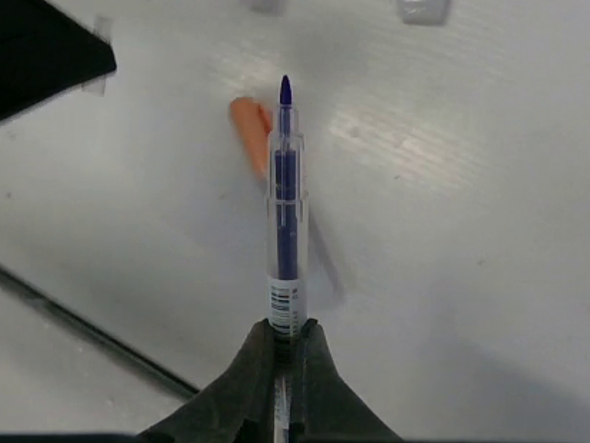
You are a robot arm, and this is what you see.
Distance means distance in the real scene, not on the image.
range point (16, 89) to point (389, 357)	8.2 in
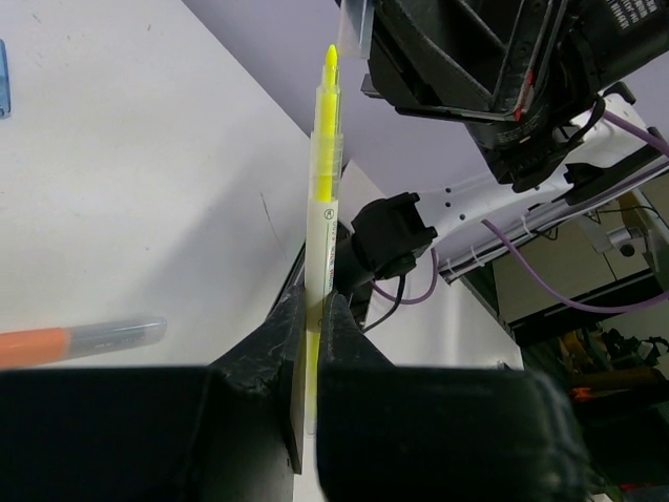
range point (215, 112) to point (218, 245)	8.4 in
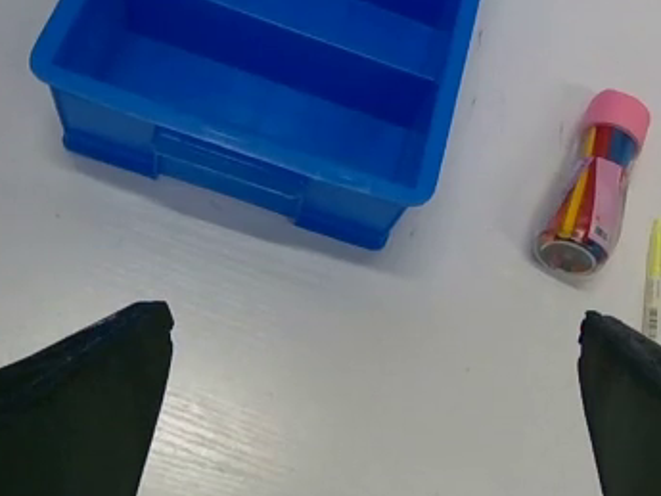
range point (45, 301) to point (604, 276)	12.8 in
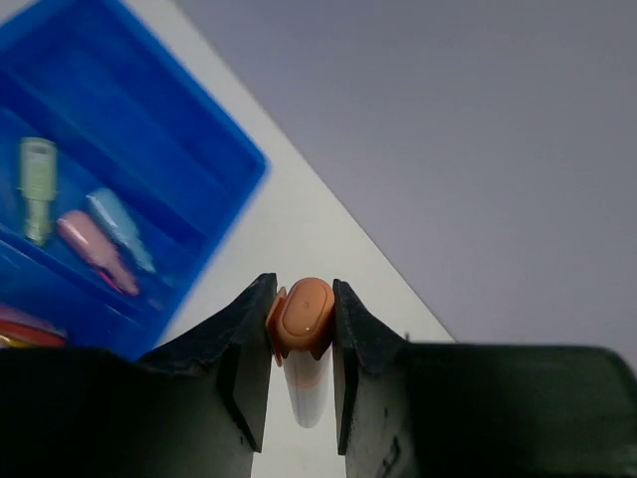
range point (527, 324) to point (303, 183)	16.6 in
